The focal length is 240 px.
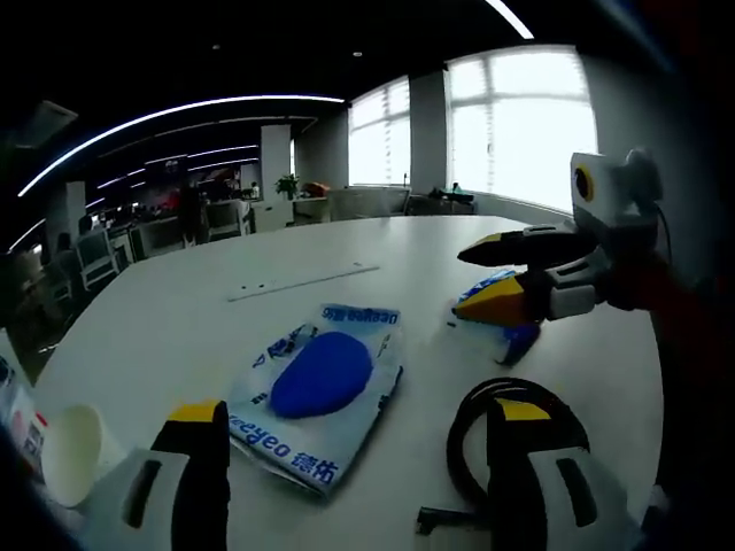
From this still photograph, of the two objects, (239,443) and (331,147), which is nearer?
(239,443)

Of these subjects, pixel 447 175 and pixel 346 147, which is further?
pixel 346 147

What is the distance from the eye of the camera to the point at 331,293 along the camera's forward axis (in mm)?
391

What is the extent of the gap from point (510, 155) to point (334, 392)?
2.526 m

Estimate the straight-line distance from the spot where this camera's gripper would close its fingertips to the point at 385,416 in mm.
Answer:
76

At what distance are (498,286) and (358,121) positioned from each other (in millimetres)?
4645

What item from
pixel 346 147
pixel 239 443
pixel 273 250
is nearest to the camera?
pixel 239 443

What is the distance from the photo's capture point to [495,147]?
1.869 meters

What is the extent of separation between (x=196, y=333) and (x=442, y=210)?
2439mm

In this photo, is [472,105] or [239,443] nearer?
[239,443]

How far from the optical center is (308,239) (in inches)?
30.13

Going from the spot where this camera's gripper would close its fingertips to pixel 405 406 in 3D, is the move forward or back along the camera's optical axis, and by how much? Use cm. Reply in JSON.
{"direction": "forward", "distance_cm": 6.2}

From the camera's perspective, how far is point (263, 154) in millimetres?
4198

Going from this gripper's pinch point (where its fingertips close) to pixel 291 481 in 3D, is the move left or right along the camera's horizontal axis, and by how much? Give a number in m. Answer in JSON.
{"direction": "left", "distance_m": 0.043}

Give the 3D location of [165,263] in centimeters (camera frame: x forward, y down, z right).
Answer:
(58.9, -8.8, -65.2)

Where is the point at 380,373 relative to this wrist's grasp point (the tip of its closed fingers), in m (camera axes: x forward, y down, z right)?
(0.078, 0.022, 0.015)

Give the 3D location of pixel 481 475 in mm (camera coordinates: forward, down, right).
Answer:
(117, 129, 81)

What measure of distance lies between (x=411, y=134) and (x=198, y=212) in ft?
9.185

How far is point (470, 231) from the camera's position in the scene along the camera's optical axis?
3.148ft

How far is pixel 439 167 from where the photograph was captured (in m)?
2.505

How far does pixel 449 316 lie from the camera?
322 millimetres

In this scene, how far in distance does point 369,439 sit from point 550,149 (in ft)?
7.903

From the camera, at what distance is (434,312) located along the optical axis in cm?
33.1

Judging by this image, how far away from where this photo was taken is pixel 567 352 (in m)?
0.225

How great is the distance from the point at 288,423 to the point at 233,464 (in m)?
0.057

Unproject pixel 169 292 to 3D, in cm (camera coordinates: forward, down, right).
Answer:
(38.7, 0.4, -41.3)

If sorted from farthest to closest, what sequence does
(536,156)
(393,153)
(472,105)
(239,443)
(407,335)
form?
(393,153)
(472,105)
(536,156)
(407,335)
(239,443)
